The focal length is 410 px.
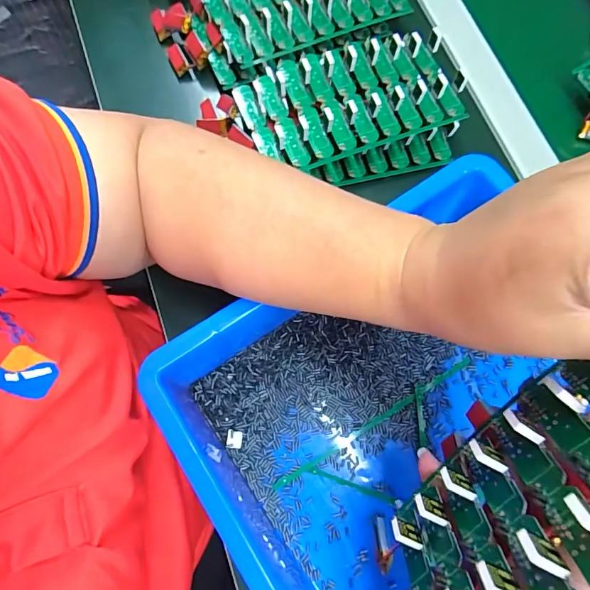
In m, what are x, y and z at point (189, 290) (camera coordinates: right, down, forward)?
(-0.091, -0.003, 0.350)

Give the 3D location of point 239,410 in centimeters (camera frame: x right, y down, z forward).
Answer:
(-4.3, 9.0, 30.9)

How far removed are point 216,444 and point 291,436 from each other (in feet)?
0.186

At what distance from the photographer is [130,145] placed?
10.31 inches

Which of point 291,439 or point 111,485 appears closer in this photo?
point 111,485

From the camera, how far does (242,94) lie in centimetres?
37.8

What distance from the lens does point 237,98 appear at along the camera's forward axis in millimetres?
378

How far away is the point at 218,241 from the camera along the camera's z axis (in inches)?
9.26

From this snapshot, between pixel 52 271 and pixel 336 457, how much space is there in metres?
0.229

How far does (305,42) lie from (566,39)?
0.460 m

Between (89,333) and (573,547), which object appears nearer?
(573,547)

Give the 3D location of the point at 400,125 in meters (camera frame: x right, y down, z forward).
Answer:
(0.090, -0.144, 0.365)

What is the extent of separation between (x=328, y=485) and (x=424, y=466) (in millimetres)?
92

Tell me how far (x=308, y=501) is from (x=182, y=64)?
16.40 inches

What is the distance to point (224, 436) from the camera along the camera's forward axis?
302mm

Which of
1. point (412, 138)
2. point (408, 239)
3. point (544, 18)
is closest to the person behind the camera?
point (408, 239)

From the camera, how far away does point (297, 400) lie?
0.316 metres

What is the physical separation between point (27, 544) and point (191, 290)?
212 mm

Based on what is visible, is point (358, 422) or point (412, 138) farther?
point (412, 138)

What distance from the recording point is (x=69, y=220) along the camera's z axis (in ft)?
0.723

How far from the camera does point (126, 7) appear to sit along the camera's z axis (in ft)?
1.642

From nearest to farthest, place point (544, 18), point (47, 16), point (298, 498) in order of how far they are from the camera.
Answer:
point (298, 498)
point (544, 18)
point (47, 16)

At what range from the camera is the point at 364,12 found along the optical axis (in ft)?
1.375
